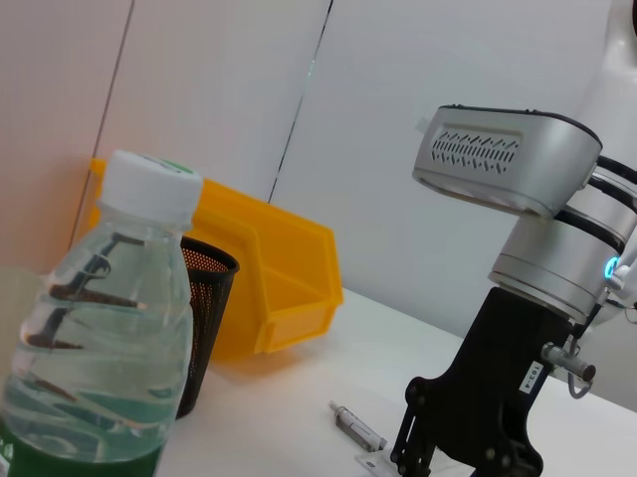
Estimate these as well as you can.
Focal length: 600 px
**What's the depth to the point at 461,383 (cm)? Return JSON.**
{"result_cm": 34.9}

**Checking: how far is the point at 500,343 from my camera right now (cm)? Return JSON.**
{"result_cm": 33.8}

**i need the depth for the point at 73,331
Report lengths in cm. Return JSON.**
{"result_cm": 19.5}

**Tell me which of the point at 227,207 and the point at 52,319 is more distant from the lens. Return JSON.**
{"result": "point at 227,207"}

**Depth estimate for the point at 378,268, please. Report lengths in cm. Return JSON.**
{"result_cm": 91.0}

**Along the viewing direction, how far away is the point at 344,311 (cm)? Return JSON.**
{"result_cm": 77.1}

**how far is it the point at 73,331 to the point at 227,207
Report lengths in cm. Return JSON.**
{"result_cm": 44.1}

